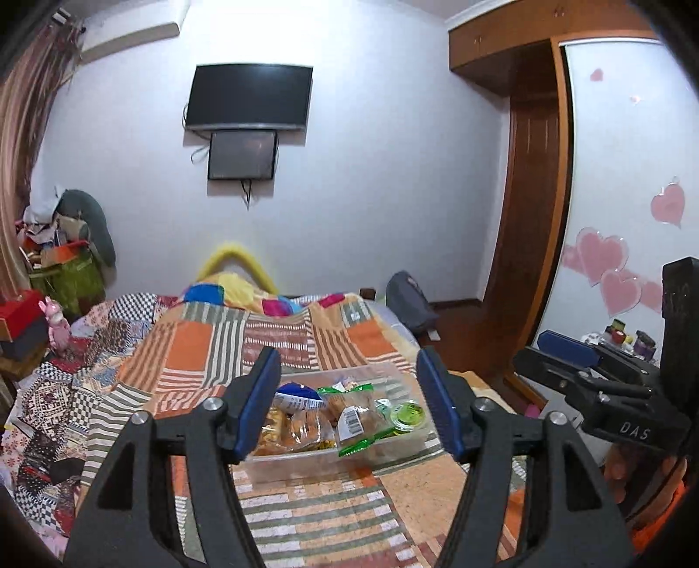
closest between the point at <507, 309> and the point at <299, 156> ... the point at <299, 156>
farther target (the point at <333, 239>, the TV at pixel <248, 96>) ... the point at <333, 239>
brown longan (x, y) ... no brown longan visible
